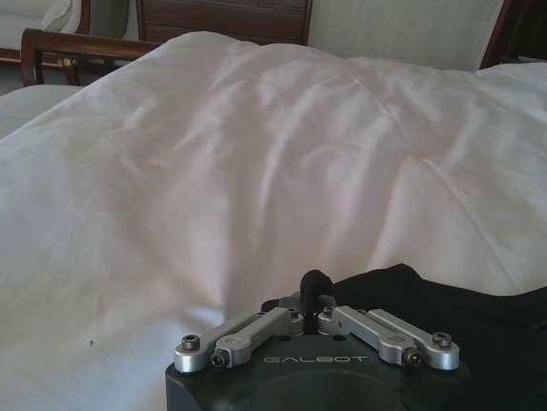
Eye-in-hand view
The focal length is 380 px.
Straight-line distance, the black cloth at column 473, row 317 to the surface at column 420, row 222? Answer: 115 mm
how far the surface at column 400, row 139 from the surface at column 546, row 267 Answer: 267 mm
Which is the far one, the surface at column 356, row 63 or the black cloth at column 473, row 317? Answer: the surface at column 356, row 63
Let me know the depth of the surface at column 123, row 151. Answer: 370 mm
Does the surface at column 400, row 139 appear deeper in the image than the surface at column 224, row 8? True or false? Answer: false
